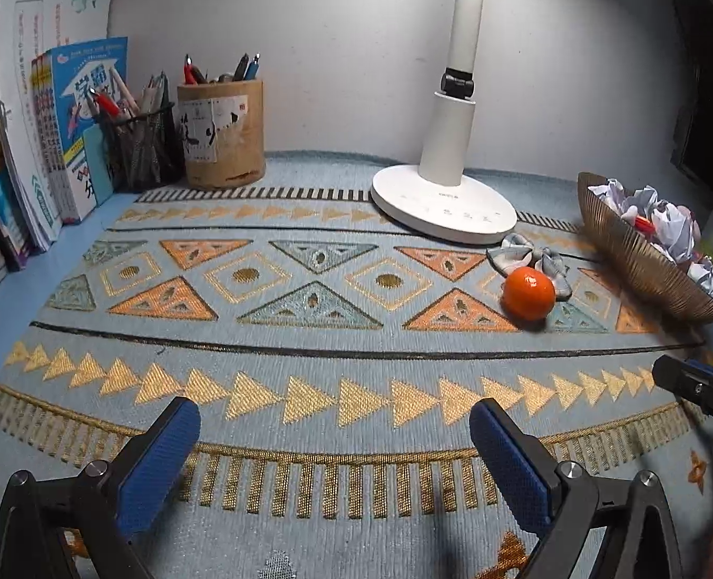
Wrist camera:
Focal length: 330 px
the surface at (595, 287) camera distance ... 0.26m
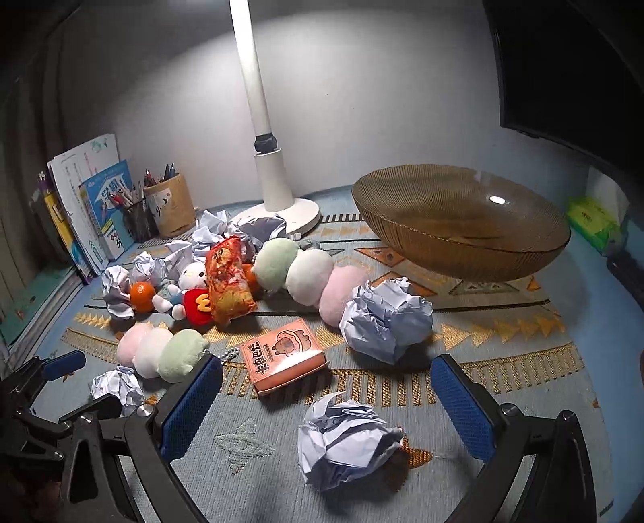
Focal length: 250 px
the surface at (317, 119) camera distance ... 0.36m
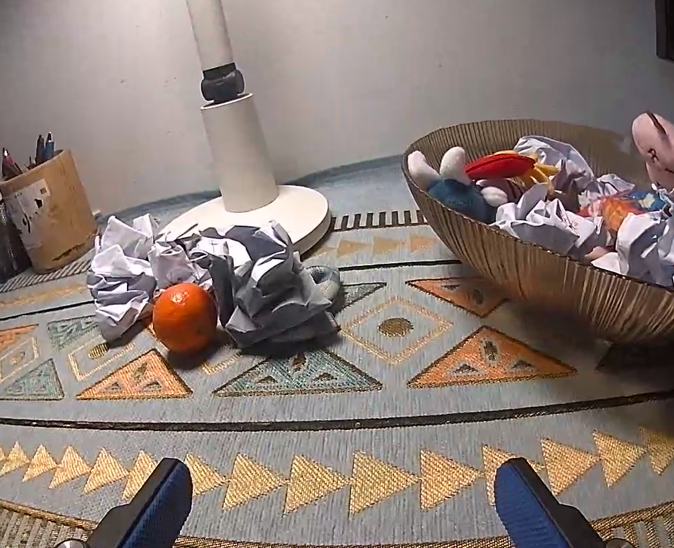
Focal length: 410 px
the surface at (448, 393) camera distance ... 0.18m
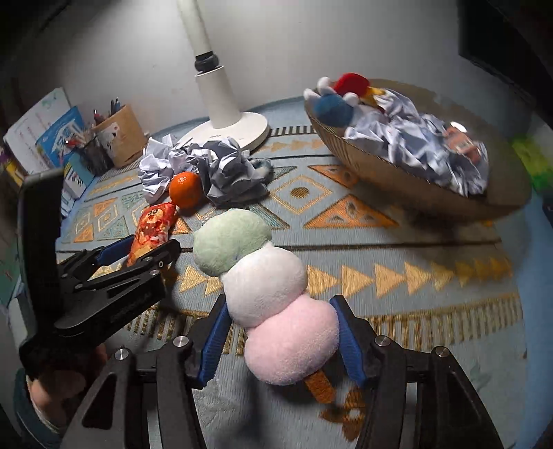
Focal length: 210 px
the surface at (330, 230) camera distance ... 0.18m
